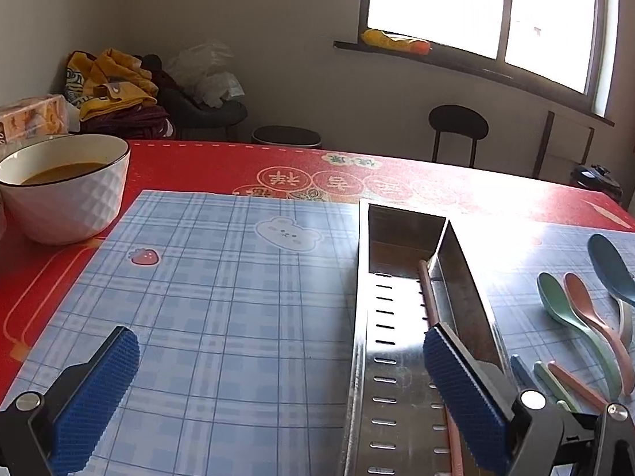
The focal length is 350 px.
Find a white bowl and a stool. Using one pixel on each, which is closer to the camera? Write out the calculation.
White bowl: at (69, 210), depth ≈ 26.7 cm
Stool: at (267, 135), depth ≈ 114.9 cm
Comparison: 26.7 < 114.9
Answer: white bowl
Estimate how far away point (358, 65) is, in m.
1.157
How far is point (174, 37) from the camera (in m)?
1.099
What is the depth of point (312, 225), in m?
0.363
